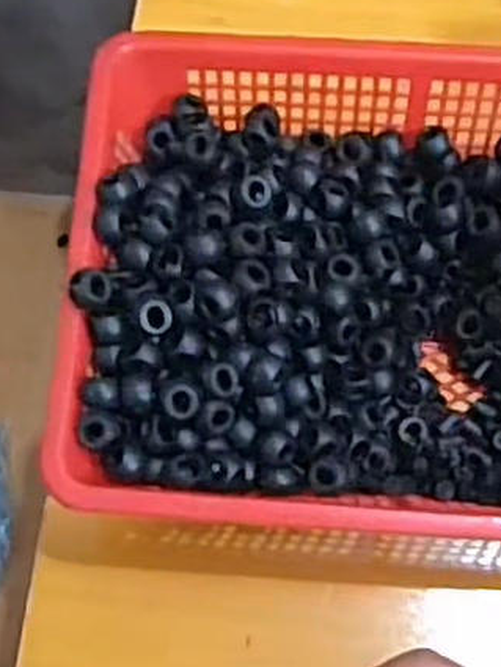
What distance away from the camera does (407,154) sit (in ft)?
1.615

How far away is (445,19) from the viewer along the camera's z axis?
596 millimetres

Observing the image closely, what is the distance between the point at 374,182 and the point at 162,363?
0.136 metres

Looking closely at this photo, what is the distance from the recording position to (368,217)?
1.497 feet

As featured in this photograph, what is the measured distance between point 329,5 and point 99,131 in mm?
218

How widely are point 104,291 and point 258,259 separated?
6.6cm

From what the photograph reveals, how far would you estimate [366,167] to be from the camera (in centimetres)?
47.3

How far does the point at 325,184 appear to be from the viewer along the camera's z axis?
46.1cm

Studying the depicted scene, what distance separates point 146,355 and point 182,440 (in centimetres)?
3.9

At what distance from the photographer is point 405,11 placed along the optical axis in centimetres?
60.2

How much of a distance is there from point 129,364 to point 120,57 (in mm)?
144

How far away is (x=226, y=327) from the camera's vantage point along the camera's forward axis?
1.372 ft

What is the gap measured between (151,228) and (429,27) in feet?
0.861

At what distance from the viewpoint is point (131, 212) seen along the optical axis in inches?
17.13

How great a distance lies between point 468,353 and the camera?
0.471 m

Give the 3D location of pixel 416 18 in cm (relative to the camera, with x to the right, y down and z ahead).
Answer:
(9.8, -18.2, 60.1)

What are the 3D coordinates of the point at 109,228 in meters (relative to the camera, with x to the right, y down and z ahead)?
(-0.060, -0.044, 0.432)

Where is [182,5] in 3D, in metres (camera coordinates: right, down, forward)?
(-0.038, -0.182, 0.582)
